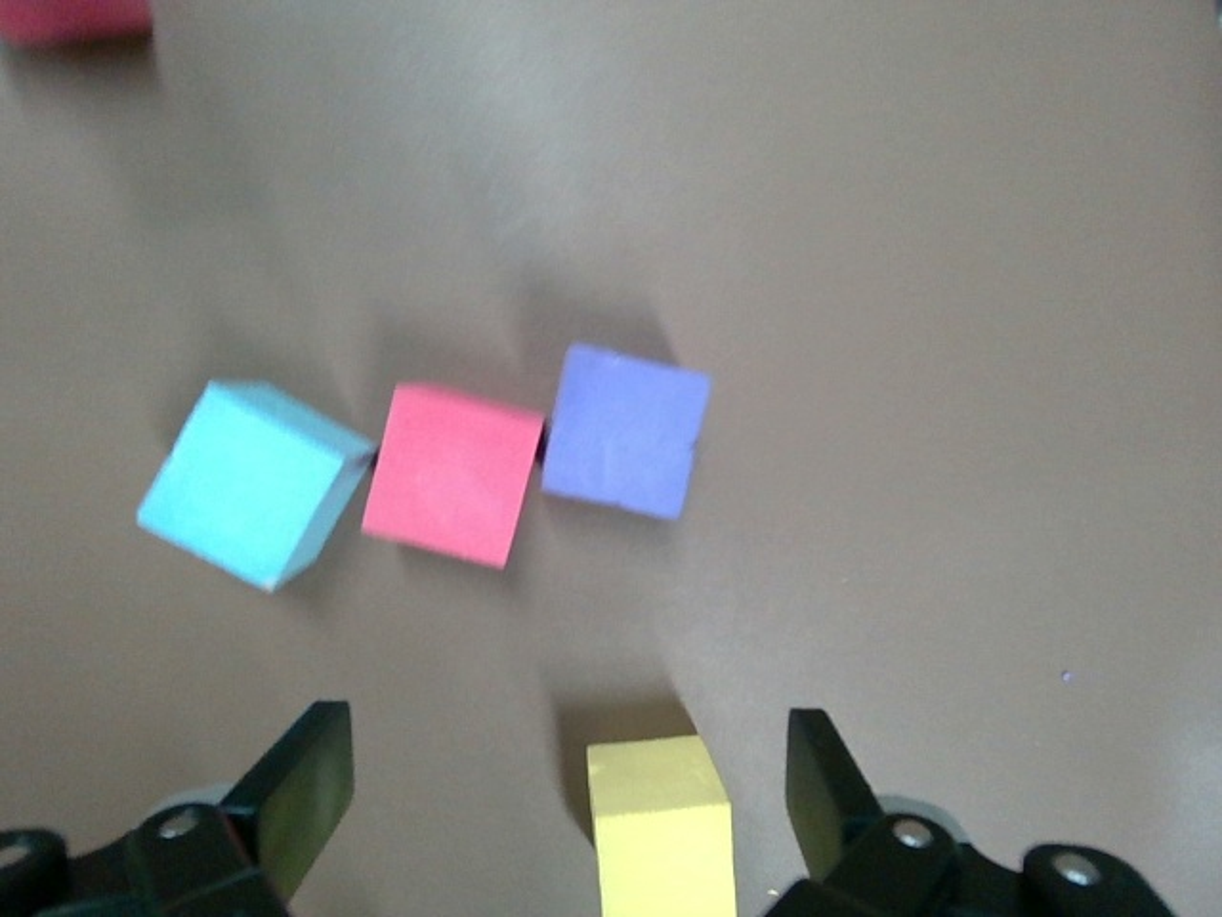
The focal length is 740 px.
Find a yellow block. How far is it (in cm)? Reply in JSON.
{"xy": [663, 831], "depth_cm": 31.2}
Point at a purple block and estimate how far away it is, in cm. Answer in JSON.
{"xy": [629, 430], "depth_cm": 29.9}
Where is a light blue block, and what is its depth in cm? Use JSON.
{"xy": [251, 484], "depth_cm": 28.8}
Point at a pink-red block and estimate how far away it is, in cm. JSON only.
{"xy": [453, 472], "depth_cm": 29.3}
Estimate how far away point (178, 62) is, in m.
0.322
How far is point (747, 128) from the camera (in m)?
0.347
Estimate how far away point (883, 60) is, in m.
0.349
